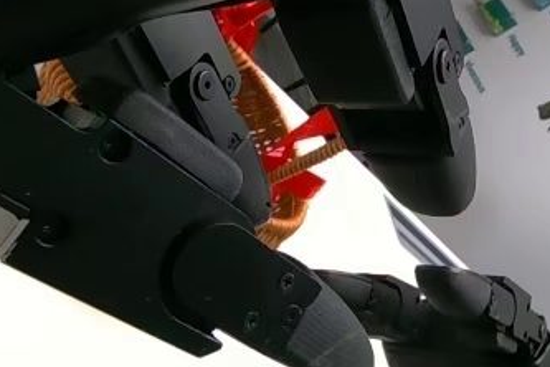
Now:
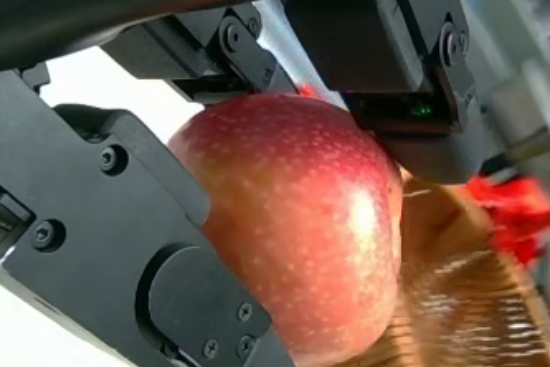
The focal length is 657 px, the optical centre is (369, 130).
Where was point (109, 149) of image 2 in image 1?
on the gripper
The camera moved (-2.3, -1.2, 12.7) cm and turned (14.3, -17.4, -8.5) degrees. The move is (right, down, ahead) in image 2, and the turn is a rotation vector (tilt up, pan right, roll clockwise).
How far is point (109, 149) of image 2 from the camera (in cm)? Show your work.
Match in image 1: it moves with the camera, so can't triangulate
Estimated depth ≈ 9.4 cm
